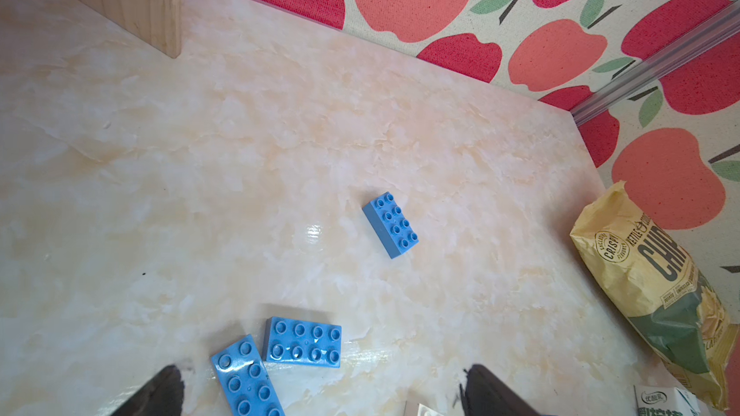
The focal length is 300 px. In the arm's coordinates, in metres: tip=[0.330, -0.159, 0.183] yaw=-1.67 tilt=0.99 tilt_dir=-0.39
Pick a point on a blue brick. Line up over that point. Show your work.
Blue brick: pixel (241, 371)
Where the gripper would land: (246, 372)
Error right in the picture: about -0.004 m
Error up in the picture: about 0.001 m
Picture right, in the arm's axes = (cos(yaw), sin(yaw)) = (cos(-1.67), sin(-1.67)) = (-0.099, -0.995)
Picture up, in the arm's axes = (-sin(yaw), cos(yaw)) = (0.995, -0.099)
Move = error right * picture right + error up * picture up = -0.004 * (-0.099, -0.995) + 0.001 * (0.995, -0.099) = (0.001, 0.004) m
Goal = tip + move = (0.330, -0.159) + (0.001, 0.004) = (0.331, -0.155) m
Length of the move = sqrt(0.001^2 + 0.004^2) = 0.004 m
Already lined up (within 0.02 m)? 0.004 < 0.02, so yes
